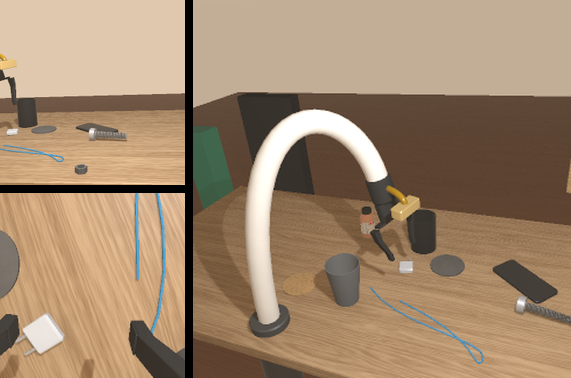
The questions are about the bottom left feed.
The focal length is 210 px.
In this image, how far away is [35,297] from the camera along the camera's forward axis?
0.799ft

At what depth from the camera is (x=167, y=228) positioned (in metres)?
0.223

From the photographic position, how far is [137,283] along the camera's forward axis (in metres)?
0.231

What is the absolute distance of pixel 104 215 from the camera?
22.9 centimetres

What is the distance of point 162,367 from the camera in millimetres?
91

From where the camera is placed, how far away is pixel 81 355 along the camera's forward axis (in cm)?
24.4

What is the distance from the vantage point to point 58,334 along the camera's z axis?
0.232m
